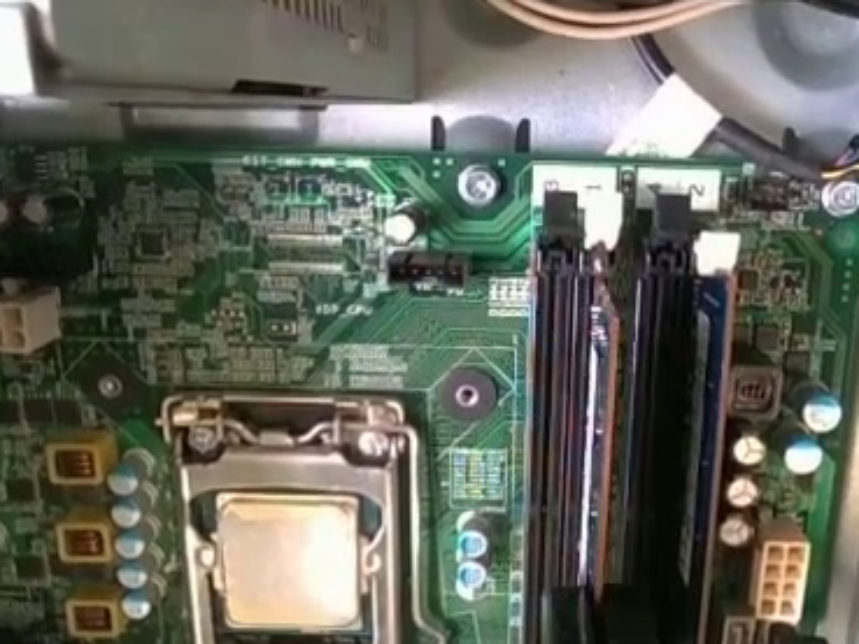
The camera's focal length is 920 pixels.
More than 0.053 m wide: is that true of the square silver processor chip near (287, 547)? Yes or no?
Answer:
no
